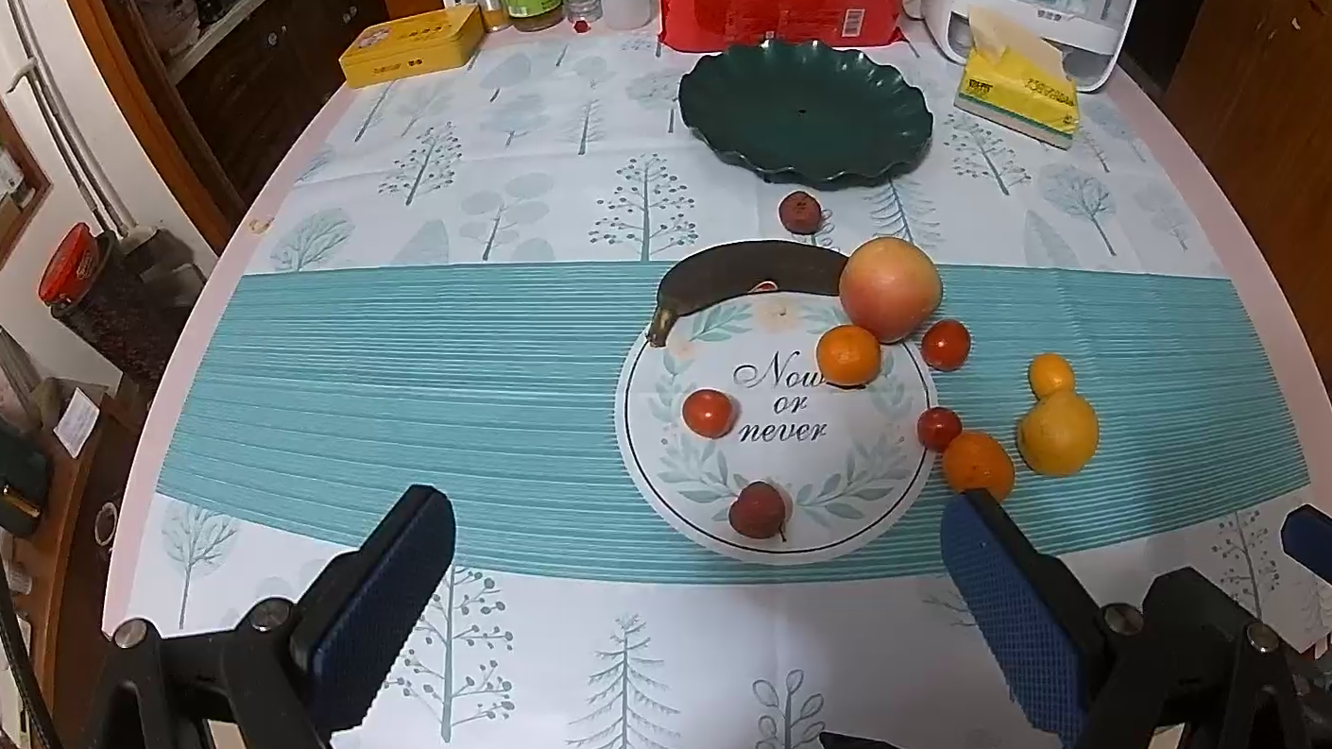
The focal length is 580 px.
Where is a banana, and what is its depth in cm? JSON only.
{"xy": [742, 274], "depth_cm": 38.7}
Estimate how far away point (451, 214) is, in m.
0.47
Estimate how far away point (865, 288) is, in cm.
34.0
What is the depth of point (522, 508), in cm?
32.0
